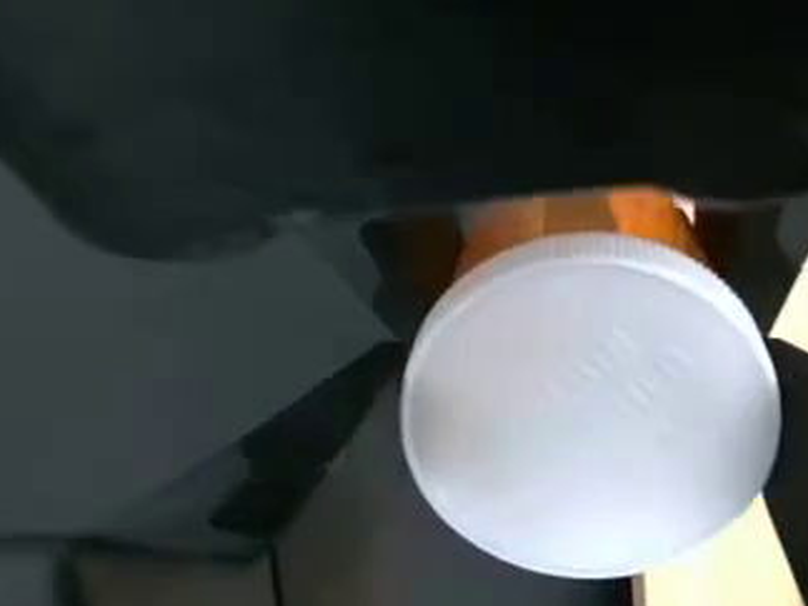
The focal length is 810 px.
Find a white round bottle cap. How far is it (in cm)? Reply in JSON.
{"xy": [589, 416], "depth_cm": 9.4}
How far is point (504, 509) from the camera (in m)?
0.097
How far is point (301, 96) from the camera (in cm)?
3.7
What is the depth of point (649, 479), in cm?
9.6
